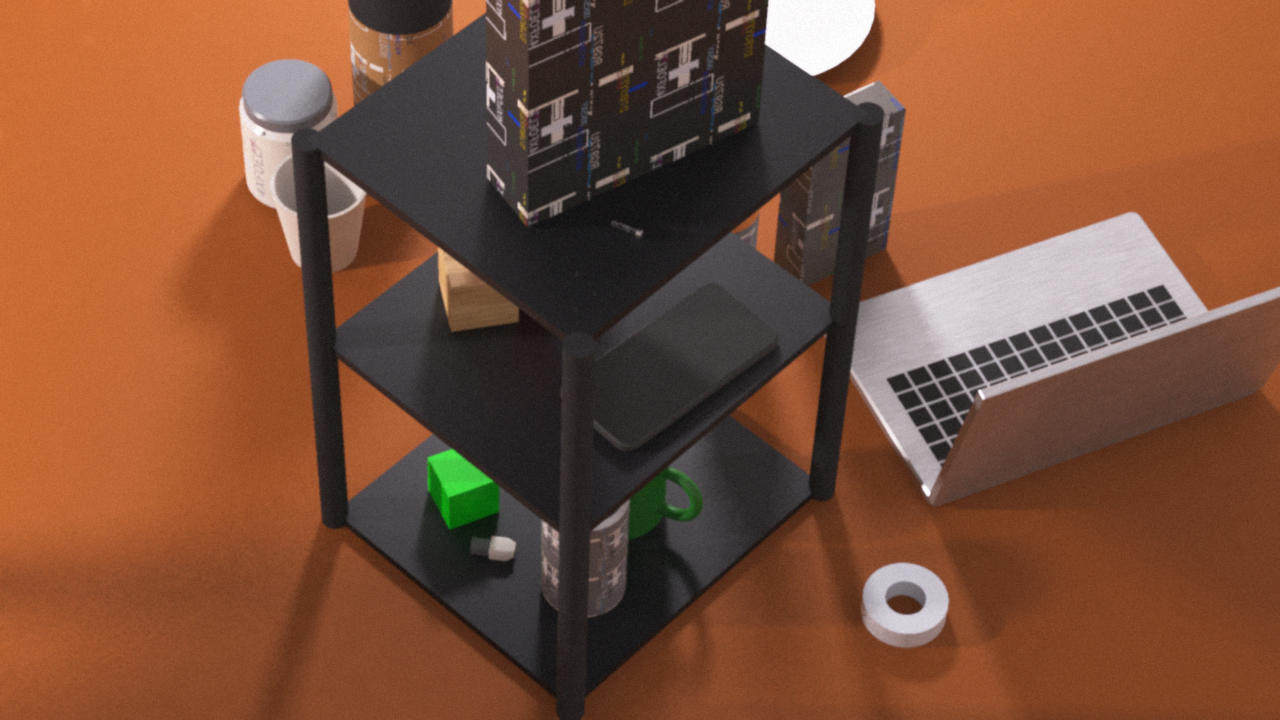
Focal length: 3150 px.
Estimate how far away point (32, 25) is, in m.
2.835
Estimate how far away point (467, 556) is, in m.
2.473
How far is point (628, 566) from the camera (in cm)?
247.2
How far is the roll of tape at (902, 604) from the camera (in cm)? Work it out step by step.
Physical span ≈ 6.6 cm
Edges: (862, 599), (946, 611)
Span in the image = √((946 − 862)² + (611 − 599)²) = 85 px
Distance = focal length × physical span / span in the image = 3150 × 6.6 / 85 = 244.6 cm
